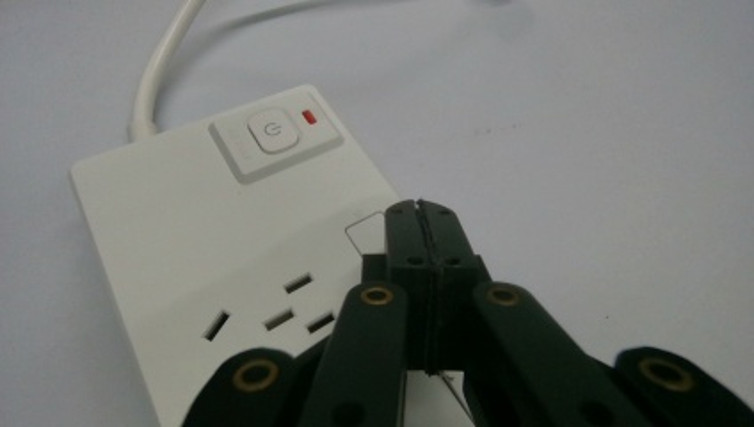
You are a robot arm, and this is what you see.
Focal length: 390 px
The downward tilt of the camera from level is 59°.
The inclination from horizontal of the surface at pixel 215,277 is 0°.
